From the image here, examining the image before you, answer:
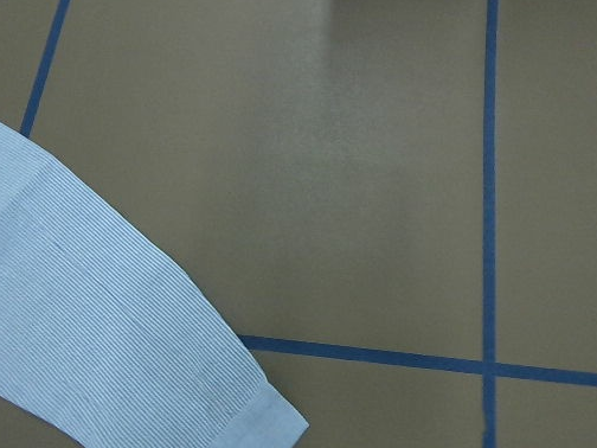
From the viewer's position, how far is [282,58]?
19.56 inches

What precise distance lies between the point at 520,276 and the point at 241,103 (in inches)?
10.81

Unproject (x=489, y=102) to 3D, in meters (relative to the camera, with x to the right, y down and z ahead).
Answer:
(0.168, -0.107, 0.485)

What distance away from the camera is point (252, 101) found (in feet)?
1.585

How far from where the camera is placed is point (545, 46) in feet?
1.650

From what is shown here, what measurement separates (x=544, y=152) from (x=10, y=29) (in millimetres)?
492

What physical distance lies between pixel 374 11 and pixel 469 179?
184mm

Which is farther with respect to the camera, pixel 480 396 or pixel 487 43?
pixel 487 43

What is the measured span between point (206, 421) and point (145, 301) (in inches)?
4.06

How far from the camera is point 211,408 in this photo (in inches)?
15.95

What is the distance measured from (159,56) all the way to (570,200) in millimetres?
378

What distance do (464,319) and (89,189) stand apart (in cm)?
32.2

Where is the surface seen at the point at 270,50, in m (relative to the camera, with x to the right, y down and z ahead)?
(-0.025, -0.158, 0.499)

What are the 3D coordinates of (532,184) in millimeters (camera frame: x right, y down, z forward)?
(196, -33, 461)

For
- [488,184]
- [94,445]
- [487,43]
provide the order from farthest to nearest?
[487,43] → [488,184] → [94,445]

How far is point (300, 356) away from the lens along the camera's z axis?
1.365 ft

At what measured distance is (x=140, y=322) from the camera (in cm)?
42.2

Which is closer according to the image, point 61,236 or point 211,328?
point 211,328

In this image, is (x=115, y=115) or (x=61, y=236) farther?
(x=115, y=115)

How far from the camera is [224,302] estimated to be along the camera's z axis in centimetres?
42.8

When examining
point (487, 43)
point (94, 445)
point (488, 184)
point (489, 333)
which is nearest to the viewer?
point (94, 445)

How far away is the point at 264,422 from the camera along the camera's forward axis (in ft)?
1.310

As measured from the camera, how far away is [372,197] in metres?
0.456
